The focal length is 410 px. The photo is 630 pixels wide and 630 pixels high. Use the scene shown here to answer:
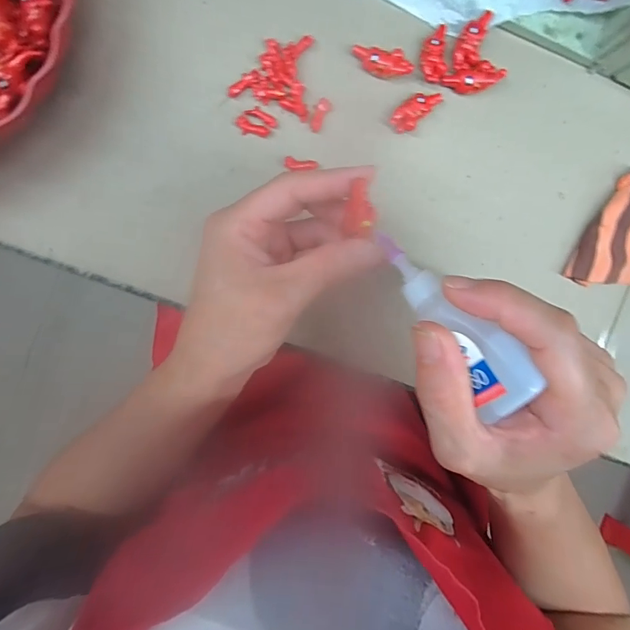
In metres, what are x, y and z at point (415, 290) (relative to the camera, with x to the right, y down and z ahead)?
(0.043, -0.011, 0.171)

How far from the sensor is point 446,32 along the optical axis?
0.879ft

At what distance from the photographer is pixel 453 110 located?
0.900 ft

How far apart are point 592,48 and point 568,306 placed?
0.618 feet

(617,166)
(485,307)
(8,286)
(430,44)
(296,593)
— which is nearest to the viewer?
(485,307)

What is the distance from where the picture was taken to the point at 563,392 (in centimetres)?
14.2

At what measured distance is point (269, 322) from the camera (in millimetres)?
193

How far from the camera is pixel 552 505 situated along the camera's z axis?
0.227m

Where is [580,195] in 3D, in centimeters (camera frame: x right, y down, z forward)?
(20.2, -9.1, 28.9)

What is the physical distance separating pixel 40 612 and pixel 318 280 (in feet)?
0.596

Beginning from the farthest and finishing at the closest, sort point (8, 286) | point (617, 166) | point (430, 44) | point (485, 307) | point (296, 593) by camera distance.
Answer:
1. point (8, 286)
2. point (617, 166)
3. point (430, 44)
4. point (296, 593)
5. point (485, 307)

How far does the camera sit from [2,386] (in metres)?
1.515

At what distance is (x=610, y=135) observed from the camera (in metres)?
0.284

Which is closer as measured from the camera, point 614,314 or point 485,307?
point 485,307

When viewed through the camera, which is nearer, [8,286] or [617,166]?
[617,166]

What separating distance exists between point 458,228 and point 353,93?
0.408ft

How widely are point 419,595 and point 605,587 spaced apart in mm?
152

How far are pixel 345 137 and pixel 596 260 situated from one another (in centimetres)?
21.0

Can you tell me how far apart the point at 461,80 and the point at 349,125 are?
0.086 m

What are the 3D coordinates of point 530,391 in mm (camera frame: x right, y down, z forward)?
(77, 26, 146)

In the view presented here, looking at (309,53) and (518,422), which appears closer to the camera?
(518,422)

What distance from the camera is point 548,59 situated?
26.8 centimetres

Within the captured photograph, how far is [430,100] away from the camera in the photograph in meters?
0.266
